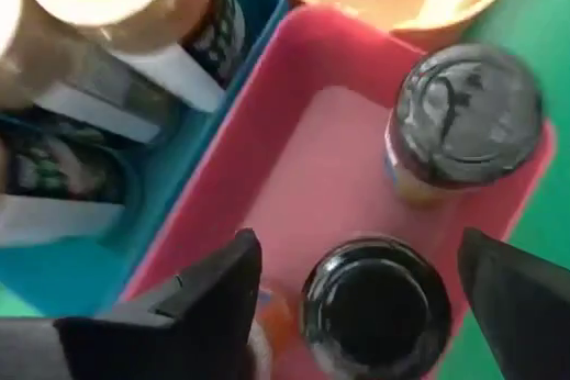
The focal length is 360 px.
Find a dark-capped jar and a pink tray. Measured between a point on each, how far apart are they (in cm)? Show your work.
Dark-capped jar: pixel (377, 308), depth ~ 9.8 cm
Pink tray: pixel (313, 138), depth ~ 21.7 cm
Gap in the image plane ~ 6.6 cm
Depth gap = 21.7 - 9.8 = 11.9 cm
Distance = sqrt(gap in the image plane**2 + depth gap**2) = sqrt(6.6**2 + 11.9**2) = 13.6 cm
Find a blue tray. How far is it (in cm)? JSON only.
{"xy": [246, 51], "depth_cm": 17.8}
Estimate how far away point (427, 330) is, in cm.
9.7
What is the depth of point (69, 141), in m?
0.171
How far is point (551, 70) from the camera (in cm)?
20.8
